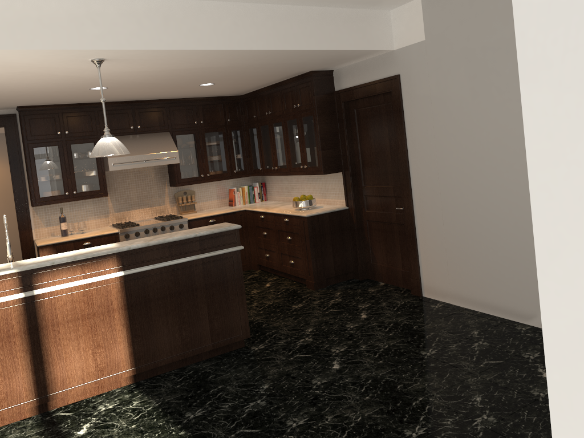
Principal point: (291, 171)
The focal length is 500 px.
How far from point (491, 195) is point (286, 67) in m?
2.54

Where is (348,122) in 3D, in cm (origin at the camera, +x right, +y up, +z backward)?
(68, 59, -610)

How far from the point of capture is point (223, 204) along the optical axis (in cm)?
786

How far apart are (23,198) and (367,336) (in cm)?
473

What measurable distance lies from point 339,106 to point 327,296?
2255 millimetres

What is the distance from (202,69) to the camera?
5061mm

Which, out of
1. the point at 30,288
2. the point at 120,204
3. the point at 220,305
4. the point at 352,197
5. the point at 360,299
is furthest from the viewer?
the point at 120,204

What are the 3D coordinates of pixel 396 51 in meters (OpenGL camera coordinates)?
(1.08, 1.24, -5.19)

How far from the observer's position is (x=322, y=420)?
314 cm

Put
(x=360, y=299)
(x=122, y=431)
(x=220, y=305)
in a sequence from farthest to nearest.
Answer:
(x=360, y=299), (x=220, y=305), (x=122, y=431)

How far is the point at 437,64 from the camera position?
4.75m

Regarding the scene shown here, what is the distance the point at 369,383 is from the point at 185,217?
419 centimetres

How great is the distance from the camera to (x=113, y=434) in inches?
128

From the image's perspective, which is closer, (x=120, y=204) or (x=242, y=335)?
(x=242, y=335)

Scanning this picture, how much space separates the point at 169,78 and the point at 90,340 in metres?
2.81

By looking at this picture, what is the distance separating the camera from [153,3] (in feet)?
13.0

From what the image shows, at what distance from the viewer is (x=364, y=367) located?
12.4 ft

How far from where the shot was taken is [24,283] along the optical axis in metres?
3.55

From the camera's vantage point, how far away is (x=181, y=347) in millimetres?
4110

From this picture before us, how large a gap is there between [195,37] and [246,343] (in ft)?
8.88

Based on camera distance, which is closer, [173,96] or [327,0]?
[327,0]

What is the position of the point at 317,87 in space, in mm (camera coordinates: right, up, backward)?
(312, 1008, -6054)

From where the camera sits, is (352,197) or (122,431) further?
(352,197)
